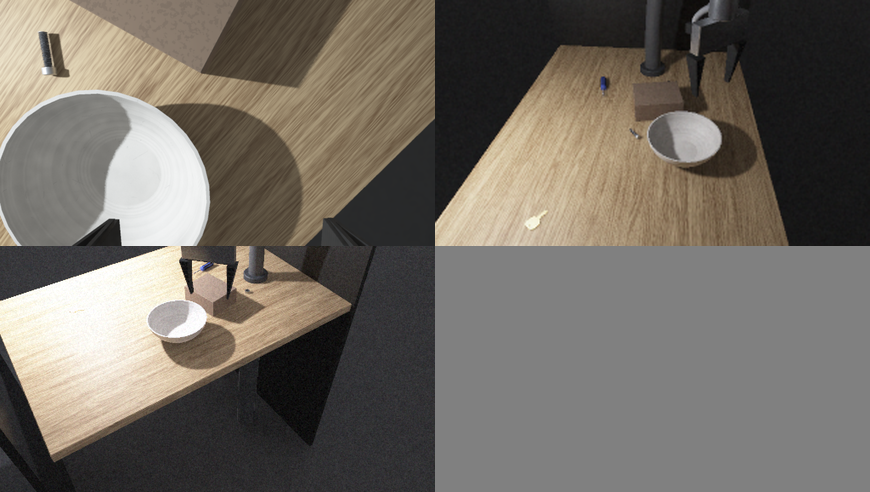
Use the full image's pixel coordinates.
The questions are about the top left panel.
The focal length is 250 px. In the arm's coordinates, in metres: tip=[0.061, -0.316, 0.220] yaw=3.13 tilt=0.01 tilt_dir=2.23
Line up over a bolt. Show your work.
Bolt: at (46, 55)
Where the gripper would land: (219, 150)
Error right in the image ≈ -0.164 m
Error up in the image ≈ 0.097 m
Image right, in the arm's axes = (cos(yaw), sin(yaw)) = (cos(3.13), sin(3.13)) = (-1.000, 0.012)
Image up, in the arm's axes = (-sin(yaw), cos(yaw)) = (-0.012, -1.000)
Move = error right × image right + error up × image up = -0.164 × (-1.000, 0.012) + 0.097 × (-0.012, -1.000) = (0.163, -0.099) m
New position = tip + move = (0.061, -0.316) + (0.163, -0.099) = (0.224, -0.415) m
Distance to move = √(0.163² + (-0.099)²) = 0.191 m
Lined up before the move (within 0.02 m)? 0.191 ≥ 0.02, so no
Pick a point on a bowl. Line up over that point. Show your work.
Bowl: at (101, 173)
Where the gripper would land: (219, 150)
Error right in the image ≈ -0.126 m
Error up in the image ≈ -0.023 m
Image right, in the arm's axes = (cos(yaw), sin(yaw)) = (cos(3.13), sin(3.13)) = (-1.000, 0.012)
Image up, in the arm's axes = (-sin(yaw), cos(yaw)) = (-0.012, -1.000)
Move = error right × image right + error up × image up = -0.126 × (-1.000, 0.012) + (-0.023) × (-0.012, -1.000) = (0.126, 0.021) m
New position = tip + move = (0.061, -0.316) + (0.126, 0.021) = (0.187, -0.295) m
Distance to move = √(0.126² + 0.021²) = 0.128 m
Lined up before the move (within 0.02 m)? 0.128 ≥ 0.02, so no
